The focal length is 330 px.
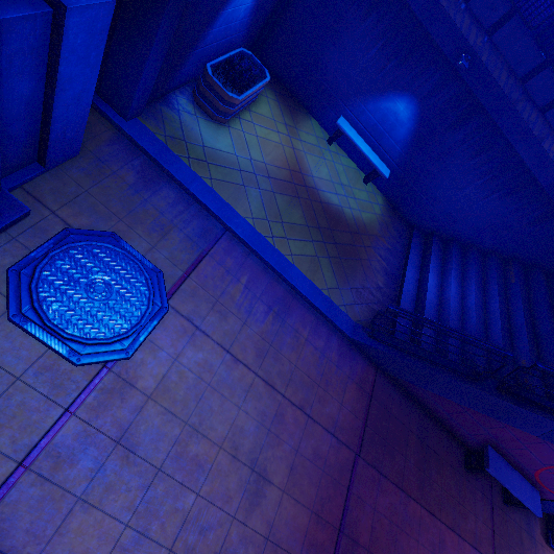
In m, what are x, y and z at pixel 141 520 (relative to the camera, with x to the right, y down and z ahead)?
(-1.78, 3.18, 4.22)

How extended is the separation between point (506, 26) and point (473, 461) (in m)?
11.0

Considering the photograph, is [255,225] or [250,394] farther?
[255,225]

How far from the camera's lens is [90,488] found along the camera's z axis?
404 cm

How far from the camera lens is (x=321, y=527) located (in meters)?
5.70

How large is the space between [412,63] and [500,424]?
971 centimetres

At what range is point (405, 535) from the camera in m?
6.73

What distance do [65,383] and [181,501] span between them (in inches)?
90.3

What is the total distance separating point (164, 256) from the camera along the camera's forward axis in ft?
19.7

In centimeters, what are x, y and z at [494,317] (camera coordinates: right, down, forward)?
(641, 122, 1001)

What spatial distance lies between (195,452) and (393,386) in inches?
214

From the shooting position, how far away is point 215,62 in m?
7.76

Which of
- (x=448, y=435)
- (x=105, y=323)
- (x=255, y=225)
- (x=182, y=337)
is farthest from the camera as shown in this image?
(x=448, y=435)

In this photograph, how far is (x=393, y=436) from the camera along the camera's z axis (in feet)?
25.3

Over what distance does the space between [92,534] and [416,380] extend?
23.2 ft

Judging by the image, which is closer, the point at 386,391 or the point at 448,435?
the point at 386,391

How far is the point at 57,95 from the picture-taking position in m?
4.26

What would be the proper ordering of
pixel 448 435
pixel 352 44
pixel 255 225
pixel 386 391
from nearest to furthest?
pixel 255 225
pixel 386 391
pixel 448 435
pixel 352 44

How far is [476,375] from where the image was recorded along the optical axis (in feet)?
25.1

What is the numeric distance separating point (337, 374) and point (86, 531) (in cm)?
517

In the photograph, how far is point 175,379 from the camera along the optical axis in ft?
17.2

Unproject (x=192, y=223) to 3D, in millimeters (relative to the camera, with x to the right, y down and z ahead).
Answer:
(-1702, -1054, 6688)

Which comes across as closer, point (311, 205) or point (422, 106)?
point (311, 205)
